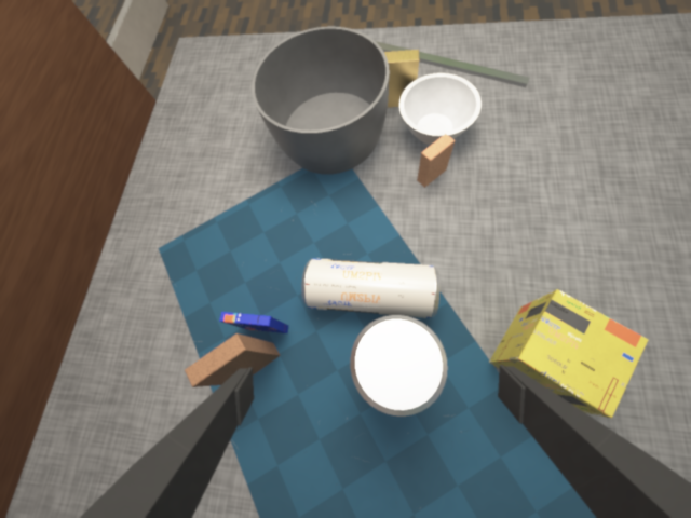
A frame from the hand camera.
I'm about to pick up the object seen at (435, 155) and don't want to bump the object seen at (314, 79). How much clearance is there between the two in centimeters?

6.0

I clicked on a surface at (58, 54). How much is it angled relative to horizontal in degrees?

90

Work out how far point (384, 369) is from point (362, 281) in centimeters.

10.8

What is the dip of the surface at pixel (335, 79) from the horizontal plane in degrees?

79

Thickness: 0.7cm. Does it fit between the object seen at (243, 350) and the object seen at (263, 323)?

Yes

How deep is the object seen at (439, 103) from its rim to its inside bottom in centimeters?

4.0

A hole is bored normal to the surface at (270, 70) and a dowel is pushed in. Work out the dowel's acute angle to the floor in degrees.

1

